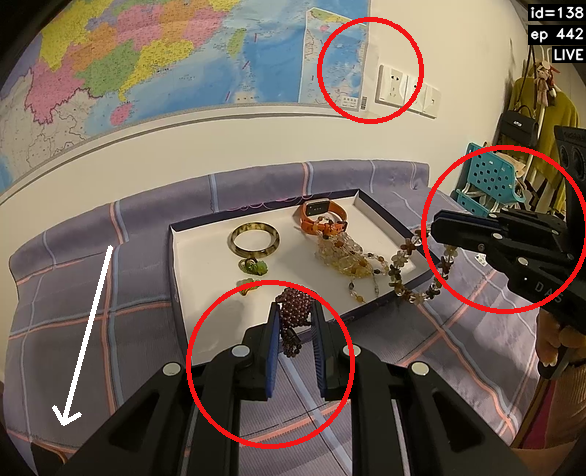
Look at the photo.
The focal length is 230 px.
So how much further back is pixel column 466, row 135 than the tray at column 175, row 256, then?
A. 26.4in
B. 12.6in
B. 12.6in
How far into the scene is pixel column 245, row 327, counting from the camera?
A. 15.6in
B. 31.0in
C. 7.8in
C. 7.8in
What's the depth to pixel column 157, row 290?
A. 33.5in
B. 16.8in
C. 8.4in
C. 8.4in
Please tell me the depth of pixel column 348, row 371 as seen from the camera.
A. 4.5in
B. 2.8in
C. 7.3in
B. 2.8in
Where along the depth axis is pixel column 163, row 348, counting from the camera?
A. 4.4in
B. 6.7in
B. 6.7in
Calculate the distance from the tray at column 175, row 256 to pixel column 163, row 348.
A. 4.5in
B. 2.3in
A. 4.5in
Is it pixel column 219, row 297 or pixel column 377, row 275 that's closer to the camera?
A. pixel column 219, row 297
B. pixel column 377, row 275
A. pixel column 219, row 297
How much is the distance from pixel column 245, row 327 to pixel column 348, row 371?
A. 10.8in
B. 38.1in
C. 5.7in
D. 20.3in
C. 5.7in
